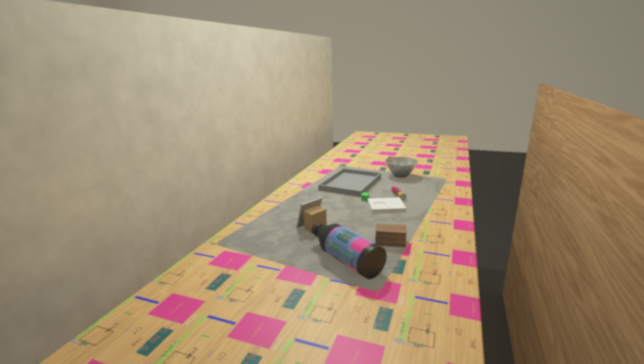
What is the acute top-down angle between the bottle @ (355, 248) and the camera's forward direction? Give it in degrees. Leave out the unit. 37
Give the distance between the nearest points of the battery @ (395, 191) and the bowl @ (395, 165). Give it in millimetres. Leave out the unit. 111
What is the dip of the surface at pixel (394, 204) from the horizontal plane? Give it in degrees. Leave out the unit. 1
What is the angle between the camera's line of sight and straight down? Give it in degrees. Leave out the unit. 71
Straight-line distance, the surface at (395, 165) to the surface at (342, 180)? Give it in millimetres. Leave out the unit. 183
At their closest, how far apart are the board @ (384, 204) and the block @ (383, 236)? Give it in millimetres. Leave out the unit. 138
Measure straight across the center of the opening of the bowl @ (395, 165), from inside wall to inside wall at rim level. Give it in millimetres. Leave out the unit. 108
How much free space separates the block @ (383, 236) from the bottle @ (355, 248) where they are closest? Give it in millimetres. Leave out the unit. 56
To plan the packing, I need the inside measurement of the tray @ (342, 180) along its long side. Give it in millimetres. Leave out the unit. 187
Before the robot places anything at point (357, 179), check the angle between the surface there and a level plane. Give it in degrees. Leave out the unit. 0
